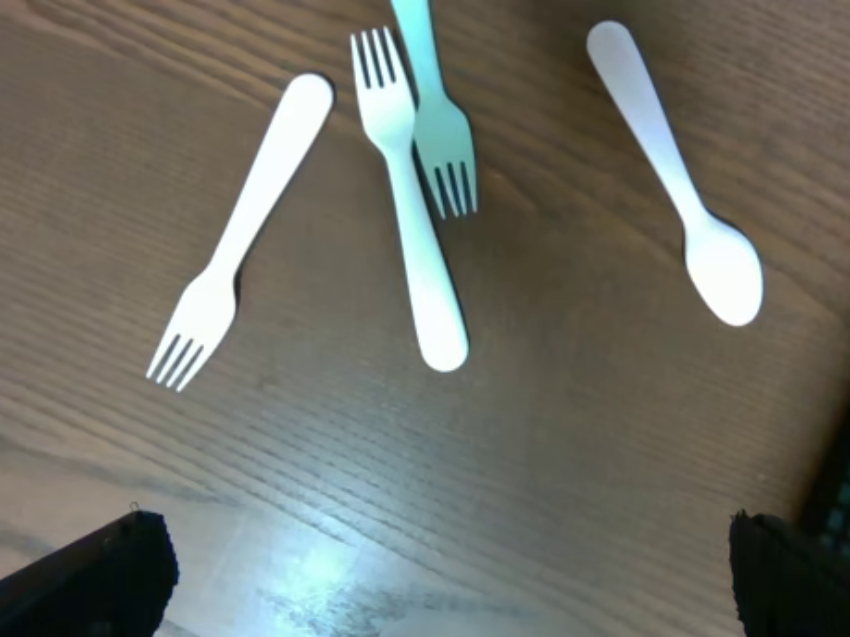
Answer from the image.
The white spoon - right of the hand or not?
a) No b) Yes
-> b
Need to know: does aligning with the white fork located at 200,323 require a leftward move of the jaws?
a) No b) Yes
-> b
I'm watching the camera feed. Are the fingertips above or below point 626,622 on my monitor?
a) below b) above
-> b
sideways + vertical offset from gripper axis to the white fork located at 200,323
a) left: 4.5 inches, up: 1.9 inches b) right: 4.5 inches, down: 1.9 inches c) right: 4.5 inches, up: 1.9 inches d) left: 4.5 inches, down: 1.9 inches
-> d
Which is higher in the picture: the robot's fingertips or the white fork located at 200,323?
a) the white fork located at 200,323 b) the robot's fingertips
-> a
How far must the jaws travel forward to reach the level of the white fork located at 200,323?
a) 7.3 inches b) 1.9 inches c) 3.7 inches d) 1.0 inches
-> a
